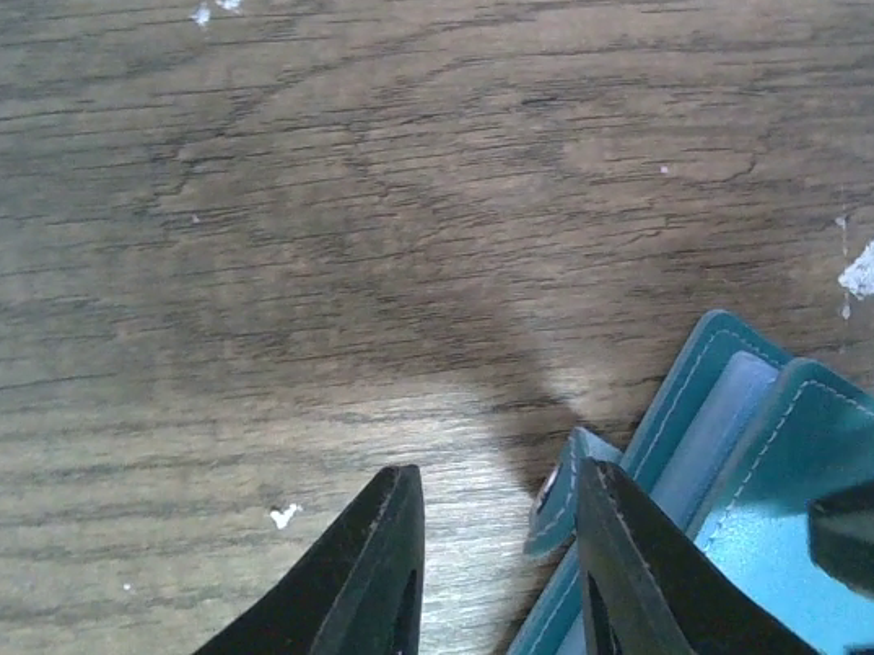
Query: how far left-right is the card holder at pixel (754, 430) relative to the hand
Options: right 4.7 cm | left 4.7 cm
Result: right 4.7 cm
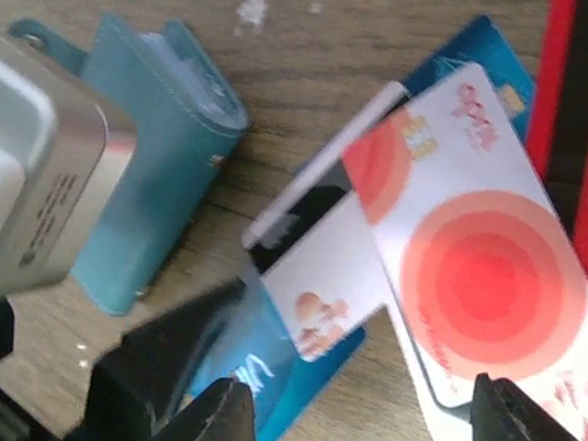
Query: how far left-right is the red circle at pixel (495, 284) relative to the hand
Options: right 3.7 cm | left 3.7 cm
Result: right 3.7 cm
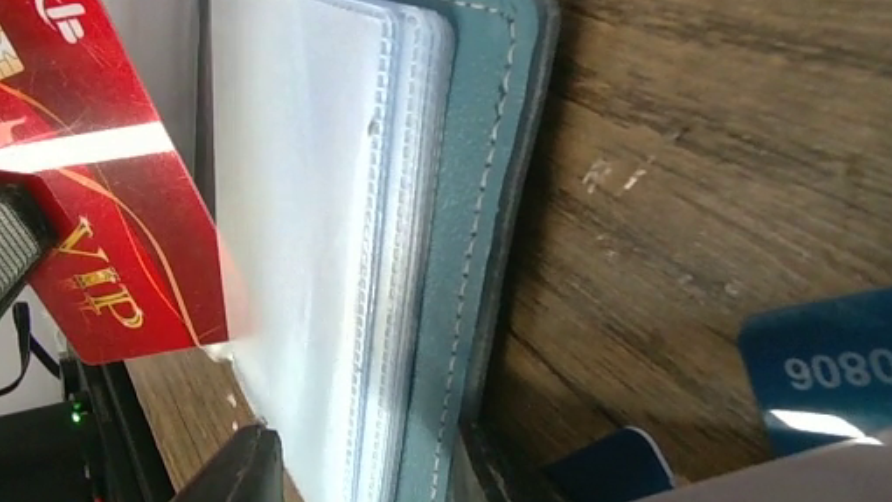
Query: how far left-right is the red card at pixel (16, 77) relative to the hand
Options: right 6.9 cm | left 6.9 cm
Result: left 6.9 cm
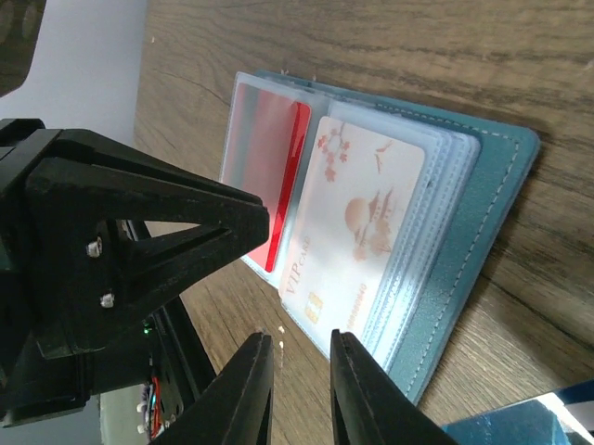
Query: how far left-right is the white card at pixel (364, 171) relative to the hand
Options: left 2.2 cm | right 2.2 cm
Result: right 2.2 cm
